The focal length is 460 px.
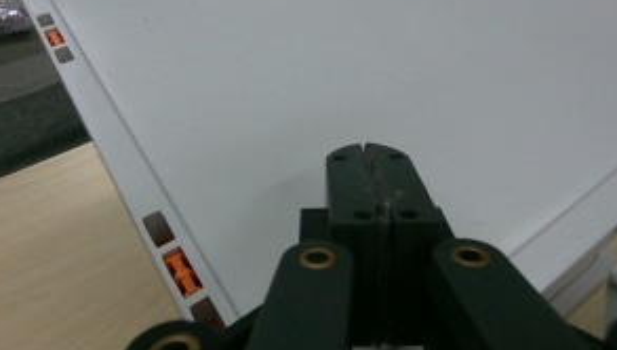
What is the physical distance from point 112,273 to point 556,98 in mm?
270

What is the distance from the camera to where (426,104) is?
0.410 ft

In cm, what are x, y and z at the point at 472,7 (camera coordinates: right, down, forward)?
(6.2, -6.3, 16.7)

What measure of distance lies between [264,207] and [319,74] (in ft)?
0.191

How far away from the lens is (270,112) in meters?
0.123

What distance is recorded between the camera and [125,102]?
0.139 meters

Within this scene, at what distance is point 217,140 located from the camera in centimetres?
11.4

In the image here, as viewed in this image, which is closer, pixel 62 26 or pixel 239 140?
pixel 239 140

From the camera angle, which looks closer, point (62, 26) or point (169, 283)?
point (169, 283)

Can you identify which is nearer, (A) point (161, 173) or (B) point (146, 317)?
(A) point (161, 173)

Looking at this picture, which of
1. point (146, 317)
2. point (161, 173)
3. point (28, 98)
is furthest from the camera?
point (28, 98)

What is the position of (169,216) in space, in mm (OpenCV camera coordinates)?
(-30, 9, 102)

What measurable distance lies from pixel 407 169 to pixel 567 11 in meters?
0.122

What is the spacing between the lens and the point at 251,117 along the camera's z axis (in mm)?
122

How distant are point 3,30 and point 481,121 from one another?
1934mm

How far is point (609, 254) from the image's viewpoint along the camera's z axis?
0.921ft

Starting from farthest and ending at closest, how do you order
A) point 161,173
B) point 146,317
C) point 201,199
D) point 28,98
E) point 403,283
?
point 28,98
point 146,317
point 161,173
point 201,199
point 403,283

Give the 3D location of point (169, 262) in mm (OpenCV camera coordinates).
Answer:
(-28, 18, 96)

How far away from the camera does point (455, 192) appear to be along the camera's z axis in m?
0.098

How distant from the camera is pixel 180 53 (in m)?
0.154

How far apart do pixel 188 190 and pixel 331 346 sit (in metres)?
0.057

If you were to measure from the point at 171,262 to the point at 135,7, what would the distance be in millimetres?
119

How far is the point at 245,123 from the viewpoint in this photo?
120 millimetres
